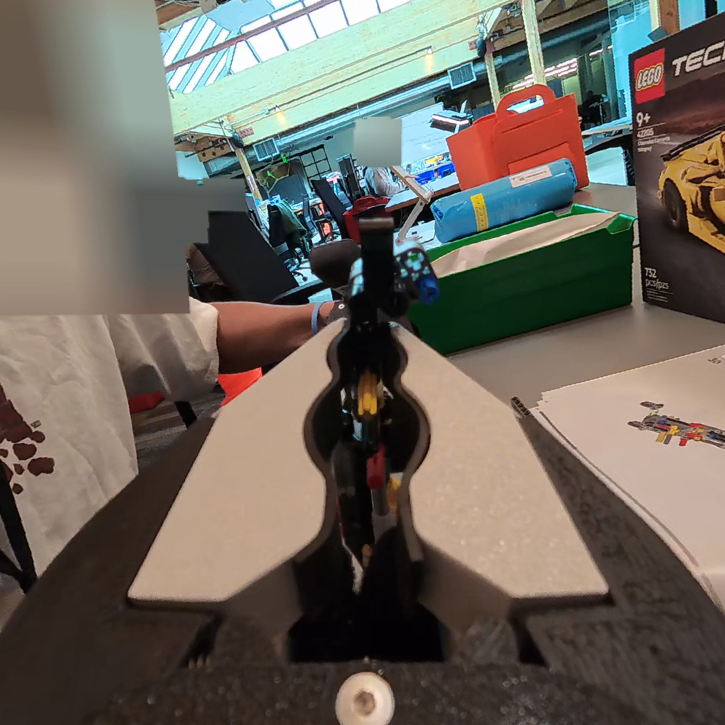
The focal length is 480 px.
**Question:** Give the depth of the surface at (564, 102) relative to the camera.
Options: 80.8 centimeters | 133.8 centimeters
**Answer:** 133.8 centimeters

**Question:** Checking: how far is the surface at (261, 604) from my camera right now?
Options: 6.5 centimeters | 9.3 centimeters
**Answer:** 6.5 centimeters

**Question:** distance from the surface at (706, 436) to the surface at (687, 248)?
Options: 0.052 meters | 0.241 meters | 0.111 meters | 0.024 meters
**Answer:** 0.241 meters

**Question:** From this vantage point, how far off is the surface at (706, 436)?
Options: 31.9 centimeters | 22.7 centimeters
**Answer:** 31.9 centimeters

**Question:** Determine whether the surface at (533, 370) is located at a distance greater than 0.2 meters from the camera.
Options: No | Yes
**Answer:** Yes

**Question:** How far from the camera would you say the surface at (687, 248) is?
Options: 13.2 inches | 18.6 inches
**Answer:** 18.6 inches

